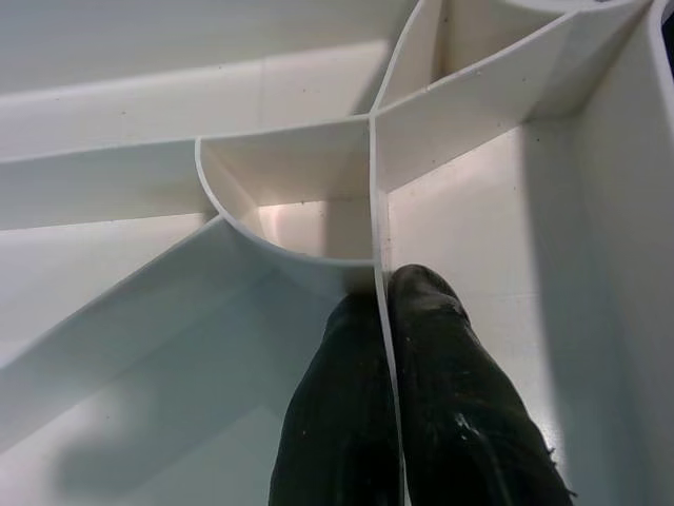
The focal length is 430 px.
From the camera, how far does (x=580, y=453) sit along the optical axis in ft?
0.279

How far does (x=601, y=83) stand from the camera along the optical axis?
9.1cm

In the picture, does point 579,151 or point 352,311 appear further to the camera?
point 579,151

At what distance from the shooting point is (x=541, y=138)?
0.117m

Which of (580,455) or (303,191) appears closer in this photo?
(580,455)

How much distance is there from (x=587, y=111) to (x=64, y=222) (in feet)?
0.540

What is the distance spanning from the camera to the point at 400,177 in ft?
0.378

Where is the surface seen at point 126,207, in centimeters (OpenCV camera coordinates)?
(-6.9, -1.4, 13.7)

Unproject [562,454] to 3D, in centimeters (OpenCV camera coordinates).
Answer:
(4.5, 4.1, 8.6)

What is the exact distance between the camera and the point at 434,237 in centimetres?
10.8

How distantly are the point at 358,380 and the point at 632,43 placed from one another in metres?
0.082

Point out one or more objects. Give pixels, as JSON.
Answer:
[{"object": "thin rib", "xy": [371, 199]}]

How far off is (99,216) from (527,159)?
139 millimetres

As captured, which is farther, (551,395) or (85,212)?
(85,212)

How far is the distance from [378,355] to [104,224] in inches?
4.90

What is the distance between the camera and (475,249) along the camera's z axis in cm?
10.8

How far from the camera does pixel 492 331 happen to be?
102mm

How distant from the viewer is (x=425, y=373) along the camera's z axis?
0.210 feet
